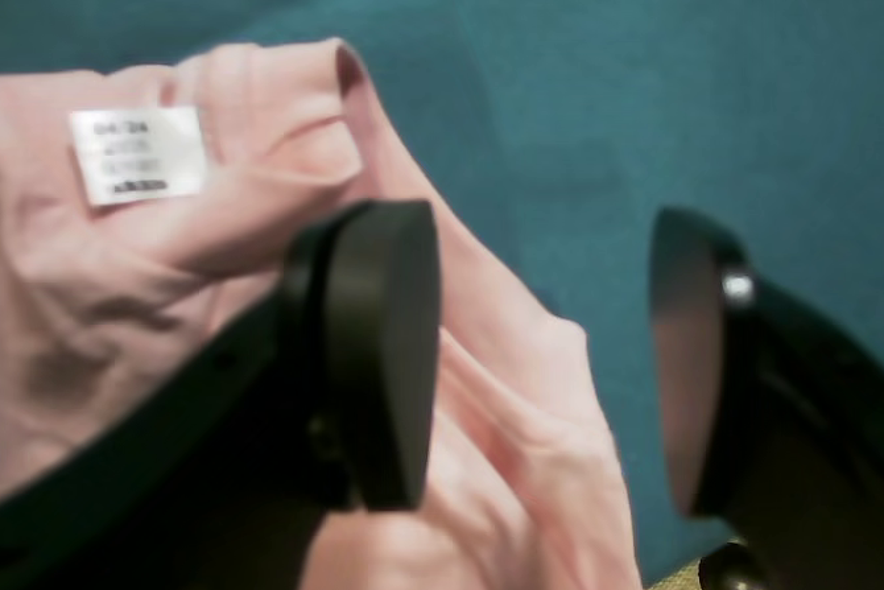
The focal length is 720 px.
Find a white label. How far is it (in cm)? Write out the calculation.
Position in the image: (141, 152)
Edges: (134, 108), (146, 198)
Apparent size = √((146 − 134)² + (198 − 108)²) = 91 px
True size ≈ 1.9 cm
Distance from the camera = focal length × true size / apparent size = 720 × 1.9 / 91 = 15.0 cm
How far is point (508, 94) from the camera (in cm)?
18.4
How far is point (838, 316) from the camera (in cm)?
19.3
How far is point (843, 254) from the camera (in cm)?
19.4
